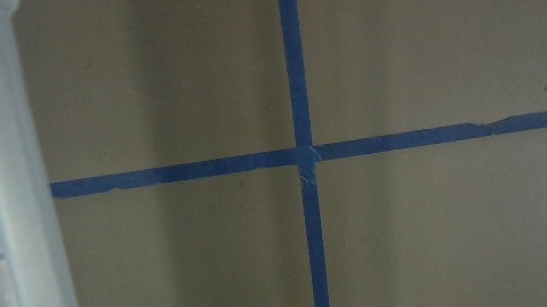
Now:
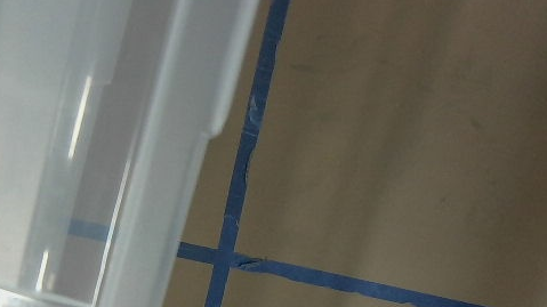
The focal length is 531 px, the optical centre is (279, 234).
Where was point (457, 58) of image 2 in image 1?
out of view
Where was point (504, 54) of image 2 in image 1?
out of view
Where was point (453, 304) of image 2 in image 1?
[162, 171]
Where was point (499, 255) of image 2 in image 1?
[181, 102]
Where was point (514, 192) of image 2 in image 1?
[159, 27]
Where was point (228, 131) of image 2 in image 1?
out of view
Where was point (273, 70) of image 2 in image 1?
out of view
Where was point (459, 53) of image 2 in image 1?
out of view
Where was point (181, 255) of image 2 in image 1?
out of view
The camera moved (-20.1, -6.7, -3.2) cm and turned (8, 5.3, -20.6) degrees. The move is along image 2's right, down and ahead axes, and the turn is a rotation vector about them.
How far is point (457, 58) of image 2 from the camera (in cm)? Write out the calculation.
Same point in image 1: out of view, so can't triangulate
Depth ≈ 30.8 cm
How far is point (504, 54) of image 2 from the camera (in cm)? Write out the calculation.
Same point in image 1: out of view, so can't triangulate
Depth ≈ 30.9 cm
